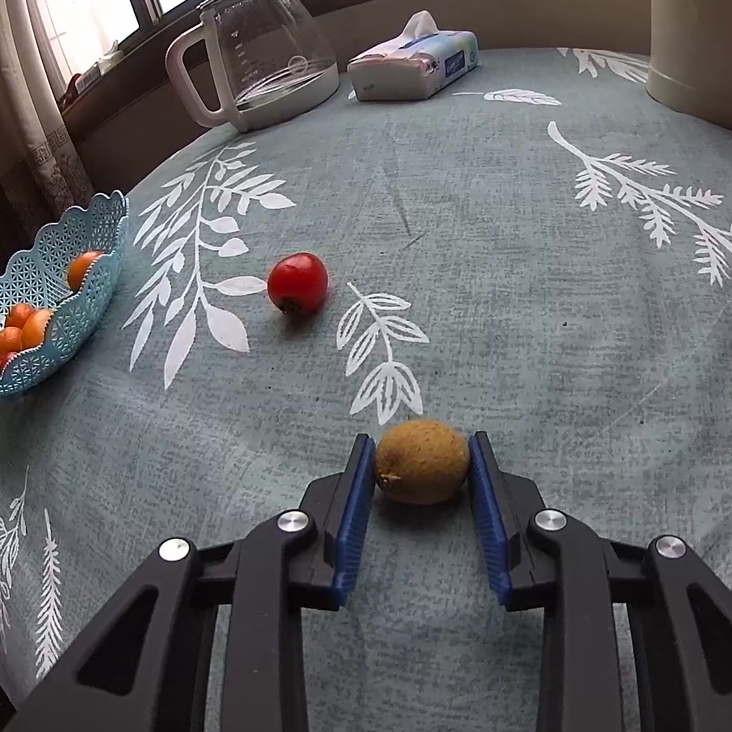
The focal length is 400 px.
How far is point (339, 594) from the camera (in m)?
0.065
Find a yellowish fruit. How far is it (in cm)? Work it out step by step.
Position in the image: (419, 458)
Edge pixels: (375, 461), (468, 461)
Apparent size = 468 - 375 = 93 px
Actual size ≈ 2.7 cm
Depth = focal length * actual size / apparent size = 400 * 2.7 / 93 = 11.6 cm
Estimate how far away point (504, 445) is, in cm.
12.8
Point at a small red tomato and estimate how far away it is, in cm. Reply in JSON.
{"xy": [296, 285], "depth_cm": 17.1}
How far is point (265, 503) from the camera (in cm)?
12.7
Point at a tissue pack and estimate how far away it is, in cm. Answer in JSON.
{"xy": [416, 64], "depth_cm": 31.2}
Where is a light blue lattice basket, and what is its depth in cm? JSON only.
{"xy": [93, 223], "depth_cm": 27.5}
